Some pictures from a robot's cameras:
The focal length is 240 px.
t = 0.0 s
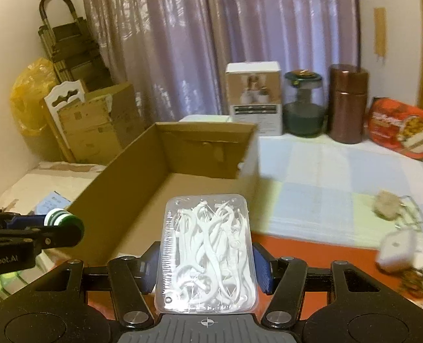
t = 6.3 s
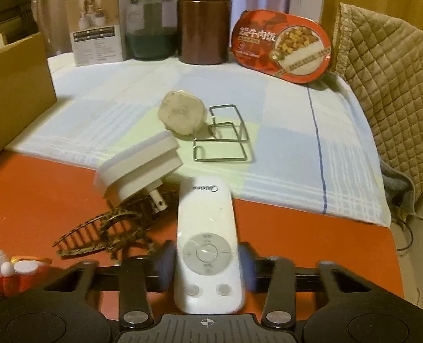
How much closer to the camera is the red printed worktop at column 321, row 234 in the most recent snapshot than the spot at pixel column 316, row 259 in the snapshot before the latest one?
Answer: 6 in.
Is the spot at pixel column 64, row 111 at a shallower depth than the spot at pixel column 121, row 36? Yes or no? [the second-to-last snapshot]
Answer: Yes.
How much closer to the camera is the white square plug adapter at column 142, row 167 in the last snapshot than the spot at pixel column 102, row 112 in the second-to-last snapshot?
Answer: 37 in.
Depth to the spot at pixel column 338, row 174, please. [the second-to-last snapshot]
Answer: 19 in.
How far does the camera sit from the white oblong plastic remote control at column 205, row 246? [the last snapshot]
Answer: 5 in.
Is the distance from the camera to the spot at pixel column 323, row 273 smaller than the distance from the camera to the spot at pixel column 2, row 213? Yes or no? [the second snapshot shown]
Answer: Yes.
